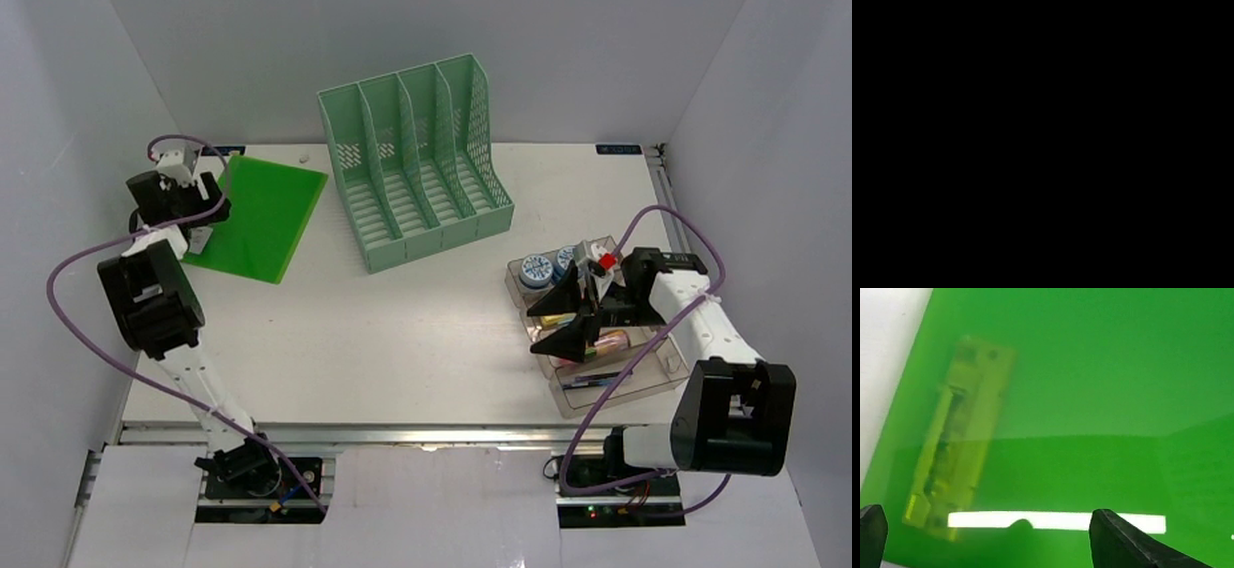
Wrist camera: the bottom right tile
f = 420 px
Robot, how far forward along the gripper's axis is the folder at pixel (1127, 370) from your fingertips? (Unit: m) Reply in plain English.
The forward distance from the fingertips along the gripper's pointing direction to the folder at pixel (1127, 370) is 0.098 meters.
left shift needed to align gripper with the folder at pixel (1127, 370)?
No
